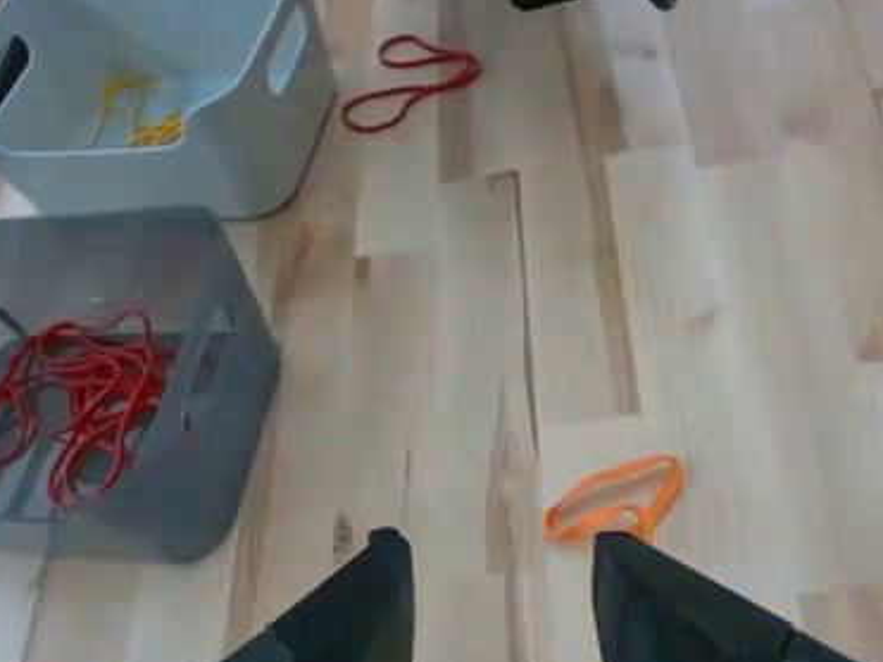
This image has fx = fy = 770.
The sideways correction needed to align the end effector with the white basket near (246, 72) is 101 millimetres to the left.
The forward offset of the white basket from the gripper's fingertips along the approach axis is 305 millimetres.
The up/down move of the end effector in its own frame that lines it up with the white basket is 90 millimetres up.
